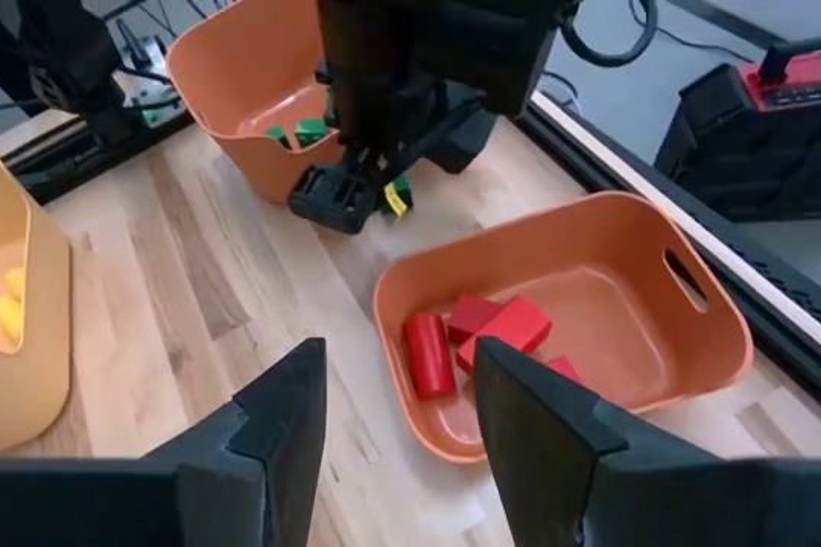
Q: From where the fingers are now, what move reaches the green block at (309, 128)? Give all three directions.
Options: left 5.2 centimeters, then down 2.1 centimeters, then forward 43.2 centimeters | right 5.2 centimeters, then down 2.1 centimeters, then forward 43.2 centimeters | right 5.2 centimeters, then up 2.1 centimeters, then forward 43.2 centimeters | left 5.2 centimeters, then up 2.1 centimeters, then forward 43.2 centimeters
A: left 5.2 centimeters, then up 2.1 centimeters, then forward 43.2 centimeters
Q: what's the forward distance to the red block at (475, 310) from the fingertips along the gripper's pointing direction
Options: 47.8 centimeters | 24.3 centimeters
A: 24.3 centimeters
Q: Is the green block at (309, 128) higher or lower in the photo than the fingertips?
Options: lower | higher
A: higher
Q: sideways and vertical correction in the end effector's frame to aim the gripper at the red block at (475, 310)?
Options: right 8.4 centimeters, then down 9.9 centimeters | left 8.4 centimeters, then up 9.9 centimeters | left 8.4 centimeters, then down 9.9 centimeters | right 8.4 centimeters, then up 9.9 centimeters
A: right 8.4 centimeters, then down 9.9 centimeters
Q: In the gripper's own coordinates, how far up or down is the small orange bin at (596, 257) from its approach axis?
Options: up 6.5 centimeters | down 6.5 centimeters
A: down 6.5 centimeters
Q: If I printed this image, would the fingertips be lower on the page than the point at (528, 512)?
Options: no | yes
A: no
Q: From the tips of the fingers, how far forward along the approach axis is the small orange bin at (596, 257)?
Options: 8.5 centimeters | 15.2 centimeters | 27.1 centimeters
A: 27.1 centimeters
